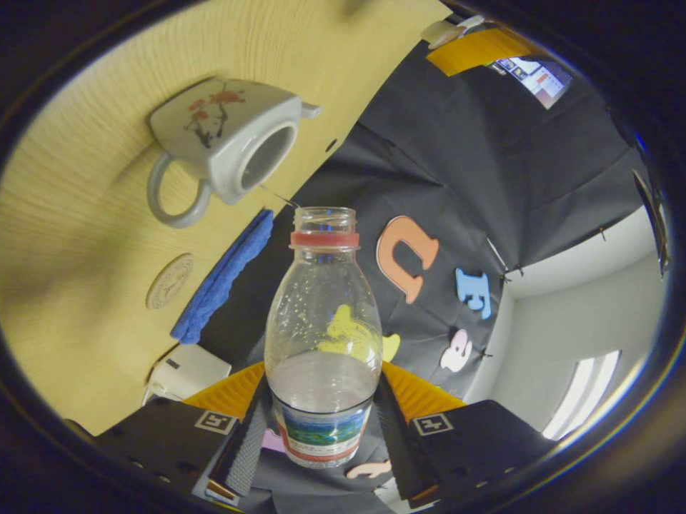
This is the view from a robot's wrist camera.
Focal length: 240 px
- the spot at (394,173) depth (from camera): 102 cm
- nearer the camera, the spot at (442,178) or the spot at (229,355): The spot at (229,355)
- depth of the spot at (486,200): 108 cm
